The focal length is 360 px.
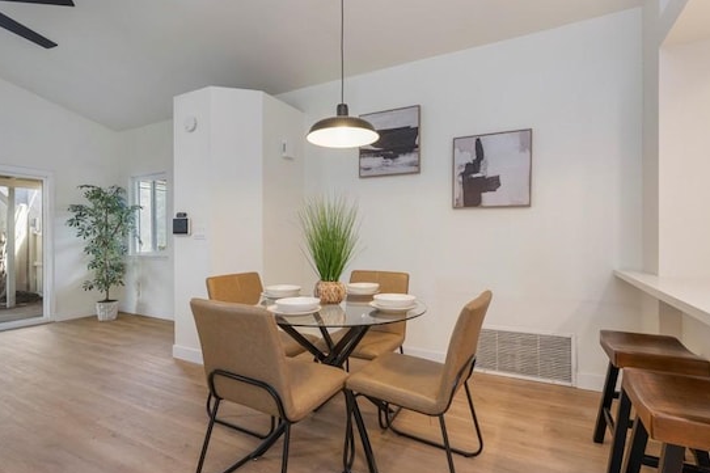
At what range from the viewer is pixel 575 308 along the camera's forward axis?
9.31 feet

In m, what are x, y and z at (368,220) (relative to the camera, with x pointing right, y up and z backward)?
(0.12, 0.16, -3.54)

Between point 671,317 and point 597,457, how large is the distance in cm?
100

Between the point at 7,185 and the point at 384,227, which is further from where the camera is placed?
the point at 7,185

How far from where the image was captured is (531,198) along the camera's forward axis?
2932mm

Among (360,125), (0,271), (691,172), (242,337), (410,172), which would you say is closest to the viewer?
(242,337)

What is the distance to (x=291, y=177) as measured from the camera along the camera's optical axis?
3.70m

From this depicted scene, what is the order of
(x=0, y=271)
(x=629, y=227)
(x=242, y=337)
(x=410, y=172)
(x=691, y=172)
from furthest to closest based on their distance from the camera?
(x=0, y=271) > (x=410, y=172) > (x=629, y=227) > (x=691, y=172) > (x=242, y=337)

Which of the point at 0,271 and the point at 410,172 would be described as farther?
the point at 0,271

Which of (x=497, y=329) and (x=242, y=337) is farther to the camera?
(x=497, y=329)

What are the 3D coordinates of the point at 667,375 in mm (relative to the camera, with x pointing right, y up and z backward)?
(1123, -502, -1381)

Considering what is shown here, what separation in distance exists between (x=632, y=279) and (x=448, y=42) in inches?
87.8

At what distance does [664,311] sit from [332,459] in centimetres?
221

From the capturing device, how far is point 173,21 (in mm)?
2990

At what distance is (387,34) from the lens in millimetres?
3000

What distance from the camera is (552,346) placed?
114 inches

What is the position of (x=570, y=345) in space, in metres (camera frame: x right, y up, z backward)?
(1.62, -0.82, -2.84)

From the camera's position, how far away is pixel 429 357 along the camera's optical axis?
3284 mm

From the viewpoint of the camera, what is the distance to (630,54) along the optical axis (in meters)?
2.68

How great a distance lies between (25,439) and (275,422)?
4.70 feet

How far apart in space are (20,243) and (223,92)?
3.68 m

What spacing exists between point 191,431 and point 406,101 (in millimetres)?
3104

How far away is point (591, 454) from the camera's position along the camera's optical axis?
199 centimetres
